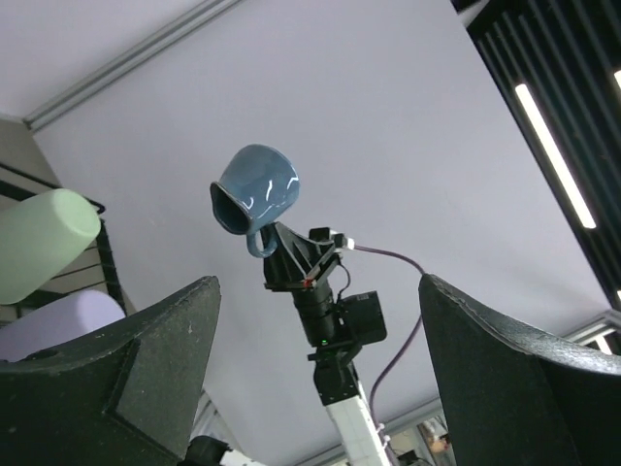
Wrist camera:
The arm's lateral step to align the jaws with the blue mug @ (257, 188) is 0.07 meters to the left.
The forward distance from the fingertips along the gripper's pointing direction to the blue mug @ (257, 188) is 0.23 meters.
